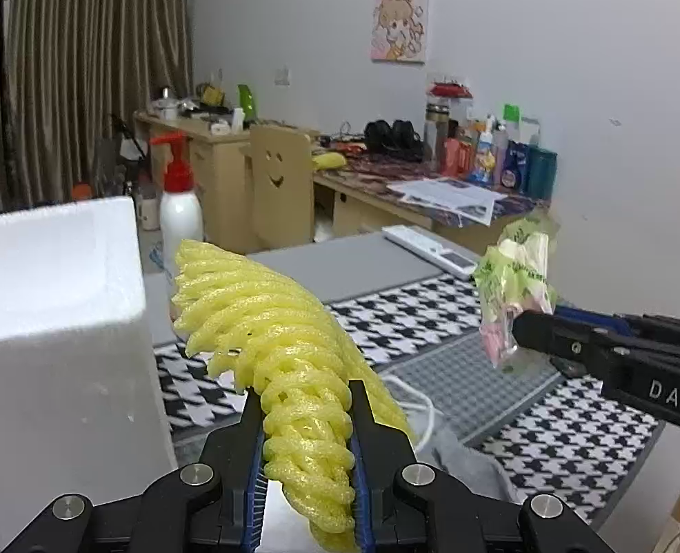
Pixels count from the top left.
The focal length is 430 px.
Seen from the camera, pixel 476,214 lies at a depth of 91.6 cm.
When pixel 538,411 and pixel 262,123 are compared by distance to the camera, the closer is pixel 538,411.
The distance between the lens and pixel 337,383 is 9.7 cm.
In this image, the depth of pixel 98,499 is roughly 18.0 cm.
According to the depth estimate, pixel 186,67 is 333.2 cm from the camera.
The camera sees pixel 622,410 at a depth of 35.5 cm.
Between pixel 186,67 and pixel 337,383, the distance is 400.5 cm.
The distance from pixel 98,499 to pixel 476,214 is 89.5 cm.
